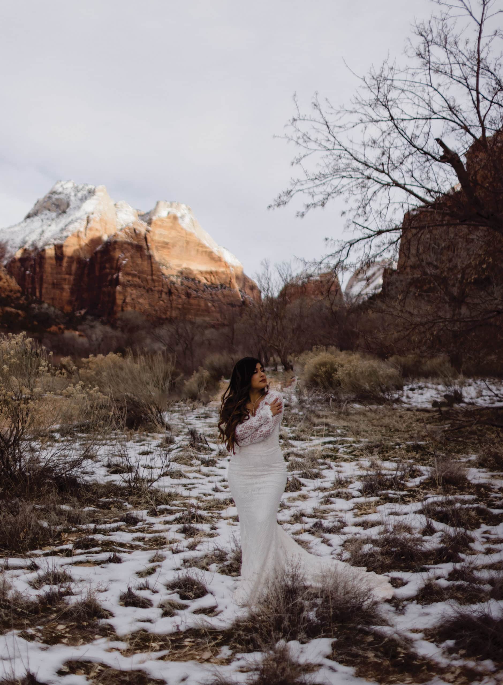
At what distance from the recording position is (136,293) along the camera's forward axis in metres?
63.2

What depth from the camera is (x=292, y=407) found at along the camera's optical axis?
1051 cm

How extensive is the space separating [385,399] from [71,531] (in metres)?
7.76

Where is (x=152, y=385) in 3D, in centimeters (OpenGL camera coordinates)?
(-199, -87, -920)

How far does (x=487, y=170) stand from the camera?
4223 mm

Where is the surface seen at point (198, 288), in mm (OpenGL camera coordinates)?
(-8160, 8222, -70125)

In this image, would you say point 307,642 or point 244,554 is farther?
point 244,554

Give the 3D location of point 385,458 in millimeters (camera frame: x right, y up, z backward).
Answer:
(1835, -1587, -6262)

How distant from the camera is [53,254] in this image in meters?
69.2

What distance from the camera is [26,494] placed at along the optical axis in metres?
4.49

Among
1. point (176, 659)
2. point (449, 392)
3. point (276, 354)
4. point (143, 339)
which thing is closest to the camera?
point (176, 659)

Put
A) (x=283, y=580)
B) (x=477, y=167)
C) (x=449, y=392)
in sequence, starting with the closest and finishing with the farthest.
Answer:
(x=283, y=580) < (x=477, y=167) < (x=449, y=392)

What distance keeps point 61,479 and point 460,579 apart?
157 inches

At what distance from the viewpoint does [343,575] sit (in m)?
2.87

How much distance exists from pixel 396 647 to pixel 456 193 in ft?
11.9

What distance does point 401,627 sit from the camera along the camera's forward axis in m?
2.46

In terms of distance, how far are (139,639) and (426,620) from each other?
155cm

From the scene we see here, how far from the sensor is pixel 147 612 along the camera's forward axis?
2.75 meters

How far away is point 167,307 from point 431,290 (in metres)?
57.5

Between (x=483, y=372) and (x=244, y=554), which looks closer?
(x=244, y=554)

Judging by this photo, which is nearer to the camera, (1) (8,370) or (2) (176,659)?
(2) (176,659)

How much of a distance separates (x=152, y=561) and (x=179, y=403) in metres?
9.22

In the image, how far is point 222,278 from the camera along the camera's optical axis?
7806 centimetres
